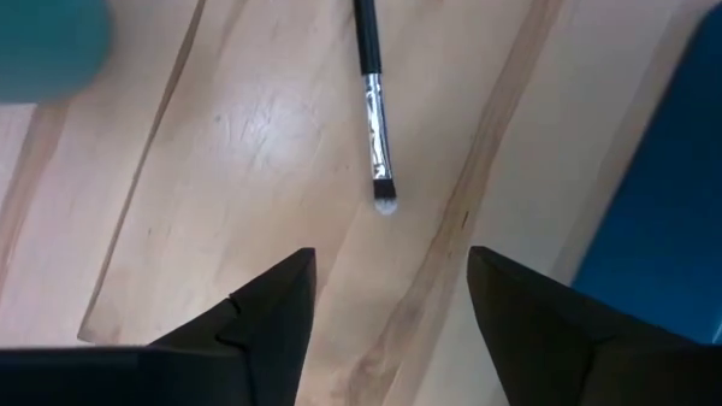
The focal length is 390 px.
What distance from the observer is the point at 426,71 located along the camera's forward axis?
0.156m

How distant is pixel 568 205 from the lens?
0.542 ft

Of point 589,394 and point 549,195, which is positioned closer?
point 589,394

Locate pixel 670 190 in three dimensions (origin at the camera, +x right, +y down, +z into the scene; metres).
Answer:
(0.107, -0.004, 0.133)

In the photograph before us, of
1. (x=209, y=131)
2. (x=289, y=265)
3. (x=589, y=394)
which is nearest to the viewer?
(x=589, y=394)

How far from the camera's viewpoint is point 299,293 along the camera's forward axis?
0.283ft

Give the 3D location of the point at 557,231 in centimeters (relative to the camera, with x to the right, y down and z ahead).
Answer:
(8.4, 1.2, 16.6)

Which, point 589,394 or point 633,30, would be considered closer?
point 589,394

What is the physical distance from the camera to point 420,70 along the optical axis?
6.12 inches

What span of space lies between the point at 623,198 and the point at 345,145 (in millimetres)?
115

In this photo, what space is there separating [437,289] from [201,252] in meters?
0.100

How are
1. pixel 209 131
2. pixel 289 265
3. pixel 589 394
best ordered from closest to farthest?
1. pixel 589 394
2. pixel 289 265
3. pixel 209 131

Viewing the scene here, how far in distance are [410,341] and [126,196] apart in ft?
0.433

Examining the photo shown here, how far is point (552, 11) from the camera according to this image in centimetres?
15.5

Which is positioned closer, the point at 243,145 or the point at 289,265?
the point at 289,265

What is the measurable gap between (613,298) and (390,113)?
107 mm

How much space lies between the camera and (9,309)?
0.525 feet

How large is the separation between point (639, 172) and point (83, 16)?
0.688ft

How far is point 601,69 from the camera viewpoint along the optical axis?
0.520 feet

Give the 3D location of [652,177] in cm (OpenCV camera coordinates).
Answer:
(11.0, -1.0, 14.6)

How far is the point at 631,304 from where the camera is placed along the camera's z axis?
130mm

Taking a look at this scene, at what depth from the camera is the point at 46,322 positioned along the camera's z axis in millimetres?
161

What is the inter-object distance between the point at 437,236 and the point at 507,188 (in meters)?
0.035
